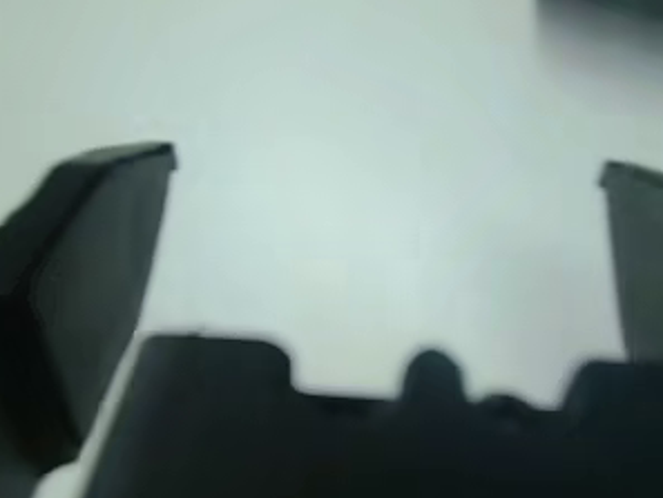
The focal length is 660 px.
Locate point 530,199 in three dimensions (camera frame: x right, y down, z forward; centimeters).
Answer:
(6.5, -1.6, 21.0)

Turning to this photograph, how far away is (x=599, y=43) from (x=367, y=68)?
8.6cm

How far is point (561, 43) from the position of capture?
0.755 ft

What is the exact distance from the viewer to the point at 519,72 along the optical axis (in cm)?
23.1

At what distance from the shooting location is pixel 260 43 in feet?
0.900

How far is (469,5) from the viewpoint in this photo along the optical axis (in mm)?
250

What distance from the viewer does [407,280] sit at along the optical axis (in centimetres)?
21.0

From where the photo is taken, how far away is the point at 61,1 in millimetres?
308

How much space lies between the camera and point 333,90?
0.254m

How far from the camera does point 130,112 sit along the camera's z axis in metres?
0.273

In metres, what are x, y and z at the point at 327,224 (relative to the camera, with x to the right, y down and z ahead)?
(-0.001, -0.009, 0.228)

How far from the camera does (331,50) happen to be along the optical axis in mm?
263

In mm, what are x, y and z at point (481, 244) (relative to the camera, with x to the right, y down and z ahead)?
(48, -1, 208)

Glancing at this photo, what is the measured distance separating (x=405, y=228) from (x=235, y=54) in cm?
11.3
